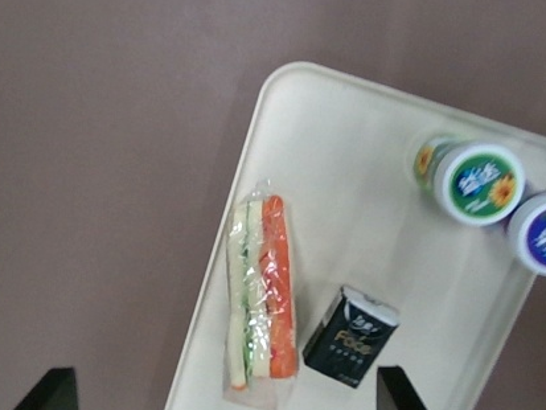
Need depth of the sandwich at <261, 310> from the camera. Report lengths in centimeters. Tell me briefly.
The sandwich at <261, 310> sits 38cm from the camera.

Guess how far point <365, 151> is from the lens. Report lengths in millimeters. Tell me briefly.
The range from the camera to point <365, 151> is 417mm.

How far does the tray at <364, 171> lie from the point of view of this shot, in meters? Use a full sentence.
The distance between the lens and the tray at <364, 171> is 0.42m.

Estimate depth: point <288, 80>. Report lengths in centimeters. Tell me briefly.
The camera sees point <288, 80> at a depth of 40cm.

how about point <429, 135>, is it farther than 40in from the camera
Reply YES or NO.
NO.

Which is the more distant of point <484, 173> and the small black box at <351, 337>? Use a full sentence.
Comparing the small black box at <351, 337> and point <484, 173>, the more distant object is the small black box at <351, 337>.

